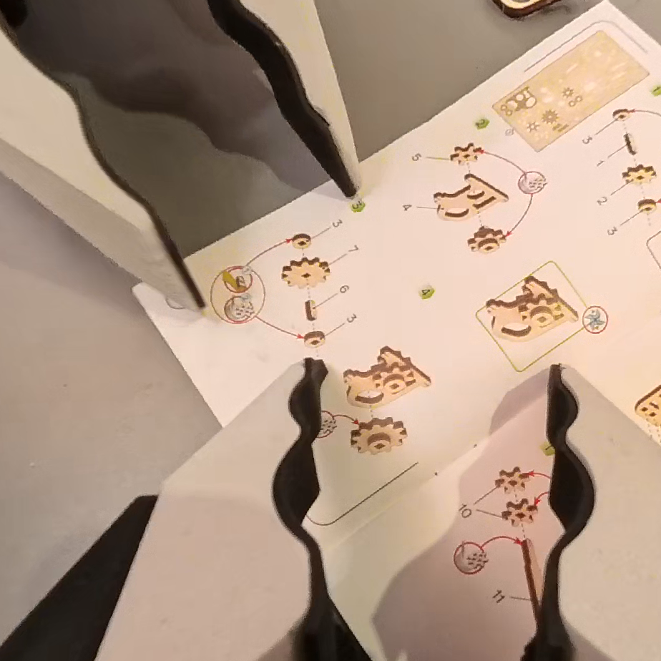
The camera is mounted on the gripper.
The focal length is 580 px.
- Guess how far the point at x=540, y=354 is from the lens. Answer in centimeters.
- 15.0 centimeters
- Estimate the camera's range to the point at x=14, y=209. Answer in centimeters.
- 19.4 centimeters
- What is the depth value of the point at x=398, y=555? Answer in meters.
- 0.135 meters
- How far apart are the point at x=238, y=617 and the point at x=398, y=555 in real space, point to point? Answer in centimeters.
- 7.4 centimeters
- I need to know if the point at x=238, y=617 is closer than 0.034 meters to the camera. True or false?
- False
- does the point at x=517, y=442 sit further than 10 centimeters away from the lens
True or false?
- True
